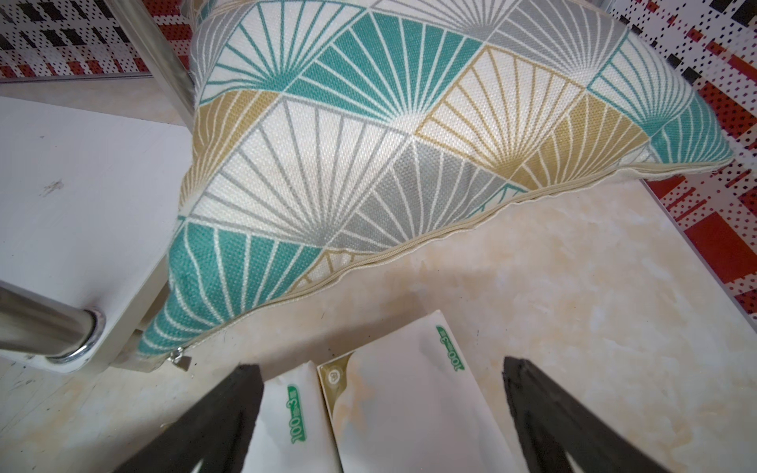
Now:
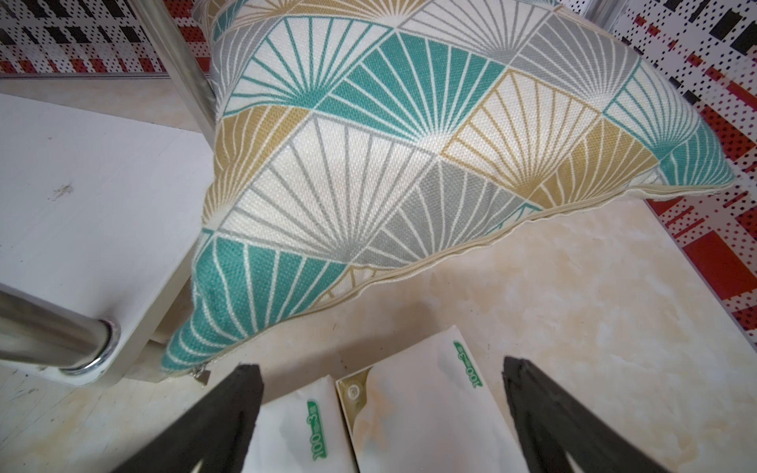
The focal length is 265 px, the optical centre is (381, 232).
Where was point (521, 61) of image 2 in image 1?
[499, 37]
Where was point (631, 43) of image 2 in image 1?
[629, 21]
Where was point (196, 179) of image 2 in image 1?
[182, 172]
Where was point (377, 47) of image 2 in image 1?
[349, 28]
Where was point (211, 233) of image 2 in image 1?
[183, 219]
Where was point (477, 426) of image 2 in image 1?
[457, 409]
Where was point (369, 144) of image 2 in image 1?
[340, 126]
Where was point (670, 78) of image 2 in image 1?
[669, 55]
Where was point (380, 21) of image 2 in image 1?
[353, 2]
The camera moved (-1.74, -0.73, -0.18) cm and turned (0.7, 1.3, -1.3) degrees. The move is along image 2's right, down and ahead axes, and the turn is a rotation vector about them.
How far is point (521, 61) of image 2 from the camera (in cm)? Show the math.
In image 1: (499, 37)
Lens distortion: small, but non-square pixels can throw off triangulation
Estimated depth ≈ 17.1 cm
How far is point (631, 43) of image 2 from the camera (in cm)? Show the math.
In image 1: (629, 21)
Lens distortion: small, but non-square pixels can throw off triangulation
Estimated depth ≈ 40.2 cm
